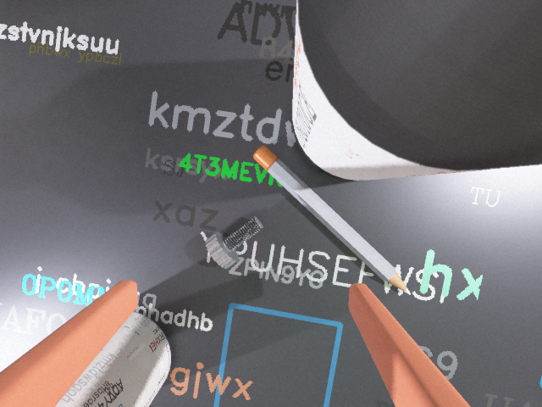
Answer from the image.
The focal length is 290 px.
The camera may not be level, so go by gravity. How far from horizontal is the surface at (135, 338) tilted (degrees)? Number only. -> 90
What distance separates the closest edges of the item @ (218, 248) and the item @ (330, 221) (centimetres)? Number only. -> 2.2
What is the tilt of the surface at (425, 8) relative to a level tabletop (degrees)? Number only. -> 59
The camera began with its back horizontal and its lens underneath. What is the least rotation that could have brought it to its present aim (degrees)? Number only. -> 5
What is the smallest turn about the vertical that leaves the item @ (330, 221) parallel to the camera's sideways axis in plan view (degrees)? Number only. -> 43
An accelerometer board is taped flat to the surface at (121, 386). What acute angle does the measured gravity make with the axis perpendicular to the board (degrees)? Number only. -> 90
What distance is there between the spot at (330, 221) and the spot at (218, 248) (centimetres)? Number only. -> 5.8
